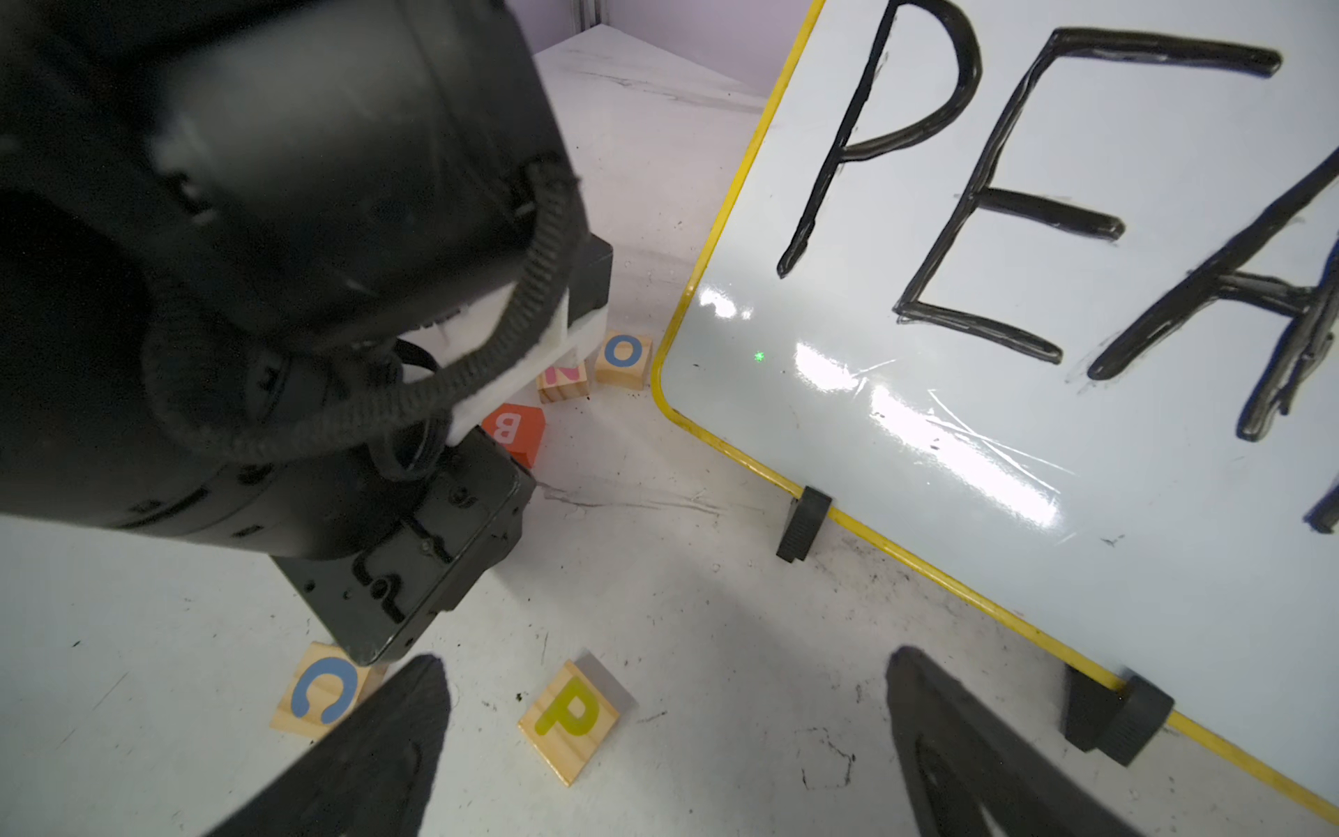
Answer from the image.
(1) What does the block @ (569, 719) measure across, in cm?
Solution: 3.0
